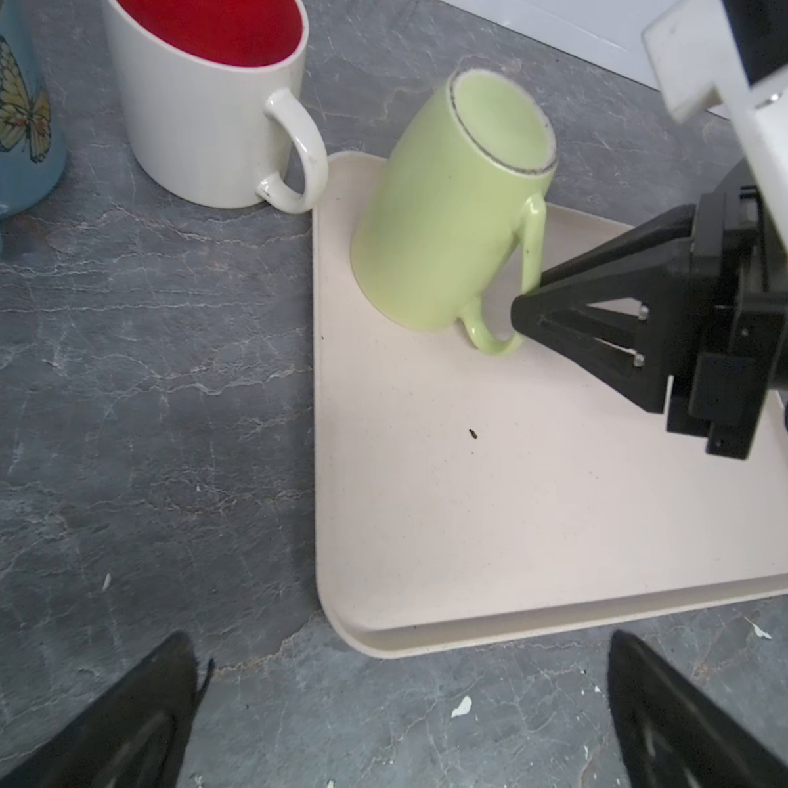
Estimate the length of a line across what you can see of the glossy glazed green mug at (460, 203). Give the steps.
Physical span: about 8.2 cm
Opposite edges: (381, 177), (544, 230)
Span in the image = sqrt((544 - 381)^2 + (230 - 177)^2) = 171 px
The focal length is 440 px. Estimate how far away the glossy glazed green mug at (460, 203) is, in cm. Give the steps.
Distance from the camera = focal length * physical span / span in the image = 440 * 8.2 / 171 = 21.1 cm
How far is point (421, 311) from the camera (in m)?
0.251
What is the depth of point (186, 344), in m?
0.216
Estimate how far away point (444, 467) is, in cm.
24.2
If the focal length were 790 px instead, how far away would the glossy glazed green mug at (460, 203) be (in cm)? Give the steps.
Distance from the camera = focal length * physical span / span in the image = 790 * 8.2 / 171 = 37.9 cm
